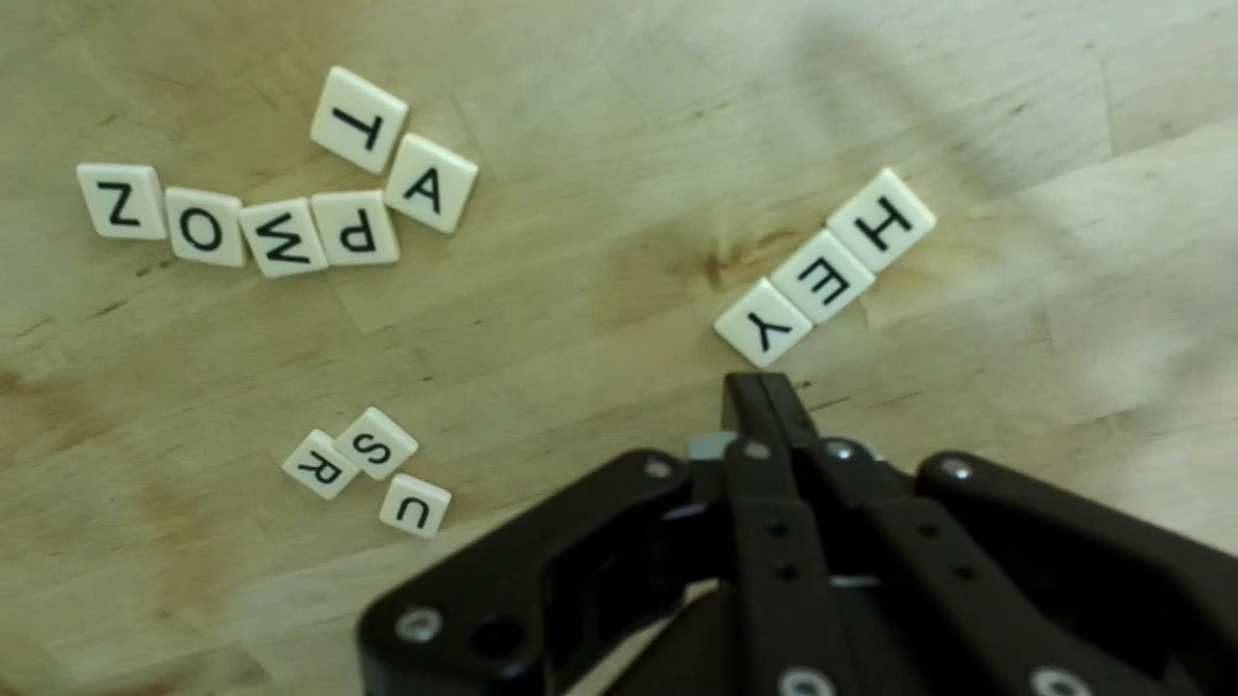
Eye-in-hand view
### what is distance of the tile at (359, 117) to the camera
Approximately 6.5 in.

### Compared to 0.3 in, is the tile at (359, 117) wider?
Yep

